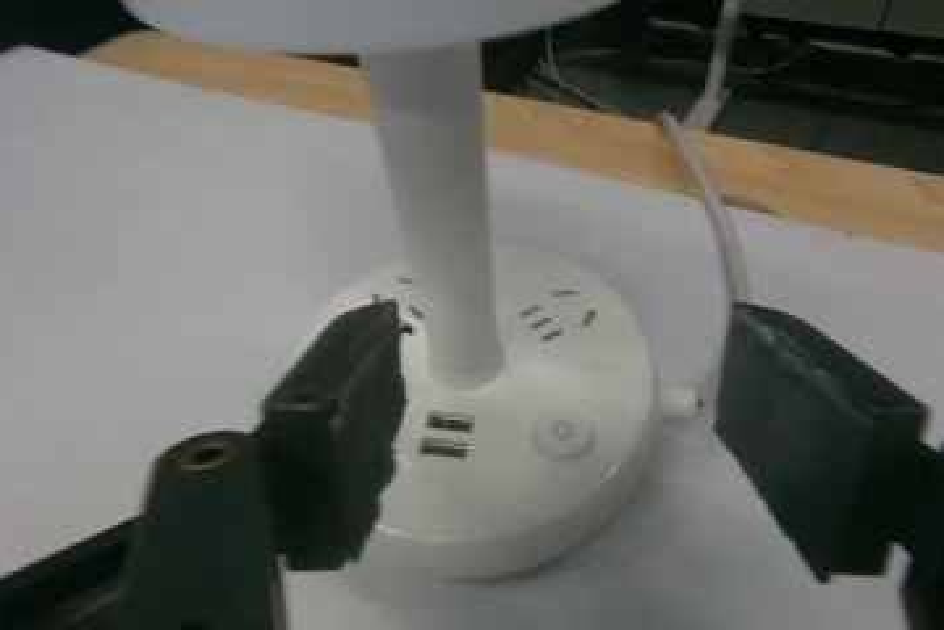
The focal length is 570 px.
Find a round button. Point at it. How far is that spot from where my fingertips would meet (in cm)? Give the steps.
Where the fingertips would meet: at (550, 347), depth ~ 11.2 cm
Round button: at (562, 429), depth ~ 15.9 cm
Forward = object depth - fingertip depth = 15.9 - 11.2 = 4.7 cm
Right of the fingertips ~ 0.7 cm
Down from the fingertips ~ 2.5 cm
Straight-line distance = sqrt(forward**2 + right**2 + down**2) = sqrt(4.7**2 + 0.7**2 + 2.5**2) = 5.4 cm
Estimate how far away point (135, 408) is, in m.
0.209
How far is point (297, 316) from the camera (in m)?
0.237
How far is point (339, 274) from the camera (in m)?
0.254
